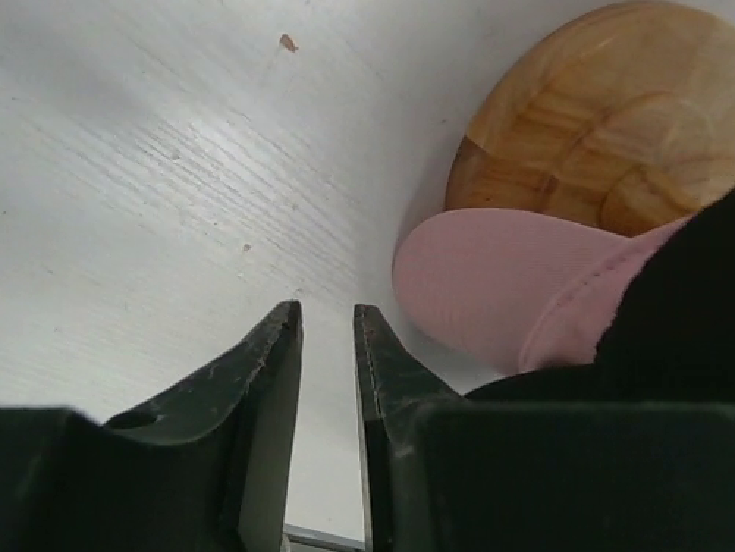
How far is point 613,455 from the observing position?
0.033m

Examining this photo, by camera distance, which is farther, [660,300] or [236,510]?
[660,300]

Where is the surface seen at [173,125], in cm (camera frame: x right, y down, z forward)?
(-6.6, -5.1, 19.2)

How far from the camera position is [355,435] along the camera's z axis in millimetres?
328

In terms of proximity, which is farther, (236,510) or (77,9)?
(77,9)

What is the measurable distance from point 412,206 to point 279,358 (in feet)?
0.513

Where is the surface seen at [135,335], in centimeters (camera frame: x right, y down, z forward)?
(-9.6, 2.5, 23.6)

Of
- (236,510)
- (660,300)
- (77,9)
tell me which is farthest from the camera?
(77,9)

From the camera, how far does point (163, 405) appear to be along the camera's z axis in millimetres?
82

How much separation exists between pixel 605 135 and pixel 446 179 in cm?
6.5

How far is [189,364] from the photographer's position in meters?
0.256

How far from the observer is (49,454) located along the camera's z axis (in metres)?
0.033

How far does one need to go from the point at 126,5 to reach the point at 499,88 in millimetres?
138

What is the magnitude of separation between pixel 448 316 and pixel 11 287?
166mm

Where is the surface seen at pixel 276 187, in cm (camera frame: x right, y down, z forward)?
(-3.5, -3.4, 22.0)

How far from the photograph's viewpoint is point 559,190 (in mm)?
239

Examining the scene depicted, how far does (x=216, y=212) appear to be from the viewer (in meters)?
0.217

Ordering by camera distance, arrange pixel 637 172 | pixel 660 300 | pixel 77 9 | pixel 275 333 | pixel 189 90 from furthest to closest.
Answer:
pixel 637 172 > pixel 189 90 > pixel 77 9 > pixel 660 300 > pixel 275 333

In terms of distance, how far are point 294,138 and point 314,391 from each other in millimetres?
138

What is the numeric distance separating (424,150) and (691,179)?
0.421 ft

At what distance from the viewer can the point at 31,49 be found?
16.3cm

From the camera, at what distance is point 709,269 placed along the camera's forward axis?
0.422 ft

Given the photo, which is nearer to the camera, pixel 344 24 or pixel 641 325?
pixel 641 325
